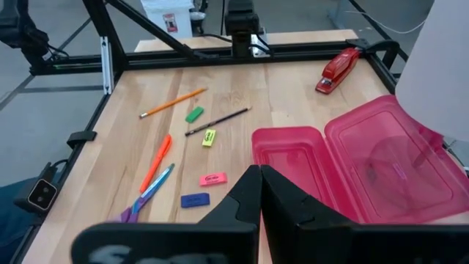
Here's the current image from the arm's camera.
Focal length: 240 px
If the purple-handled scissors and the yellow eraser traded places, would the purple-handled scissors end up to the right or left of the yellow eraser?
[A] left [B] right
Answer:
B
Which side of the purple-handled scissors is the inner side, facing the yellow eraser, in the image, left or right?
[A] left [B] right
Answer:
B
